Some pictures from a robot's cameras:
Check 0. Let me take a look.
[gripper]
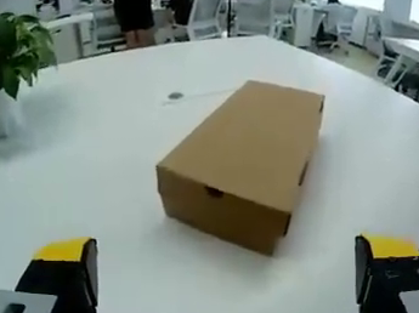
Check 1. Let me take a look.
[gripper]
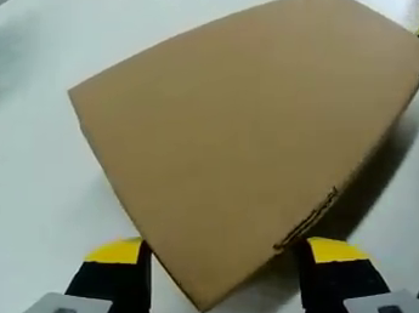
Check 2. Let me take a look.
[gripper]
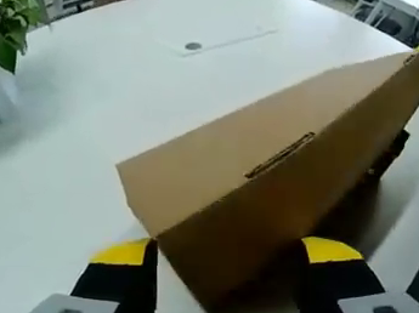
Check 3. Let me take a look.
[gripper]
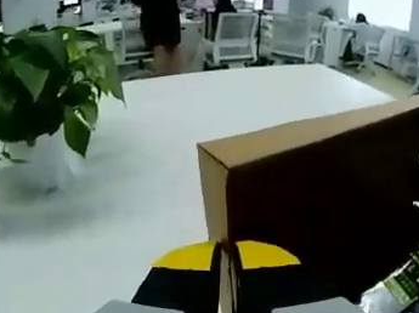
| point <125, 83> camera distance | 36 inches |
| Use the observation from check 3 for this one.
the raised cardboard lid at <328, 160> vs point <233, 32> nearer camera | the raised cardboard lid at <328, 160> |
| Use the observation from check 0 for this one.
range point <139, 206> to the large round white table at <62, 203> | 5 inches |
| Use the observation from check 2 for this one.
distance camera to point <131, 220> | 11 inches |
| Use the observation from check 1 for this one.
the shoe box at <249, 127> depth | 5 inches |
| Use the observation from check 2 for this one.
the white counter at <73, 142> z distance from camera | 14 inches |
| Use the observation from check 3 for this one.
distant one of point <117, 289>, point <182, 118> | point <182, 118> |
